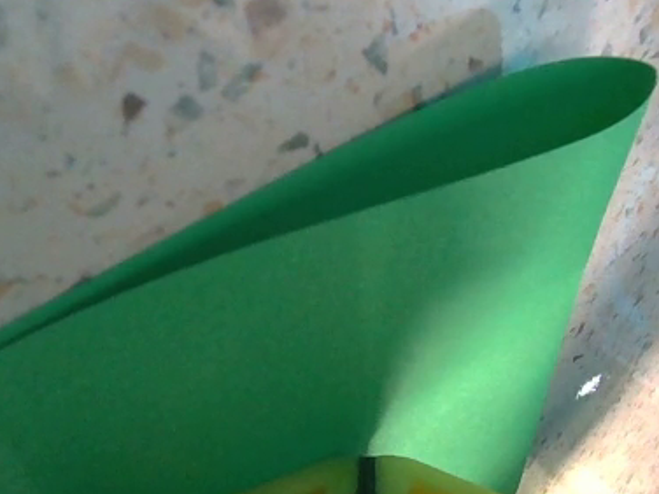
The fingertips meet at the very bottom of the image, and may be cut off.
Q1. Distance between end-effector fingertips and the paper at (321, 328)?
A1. 1.4 in

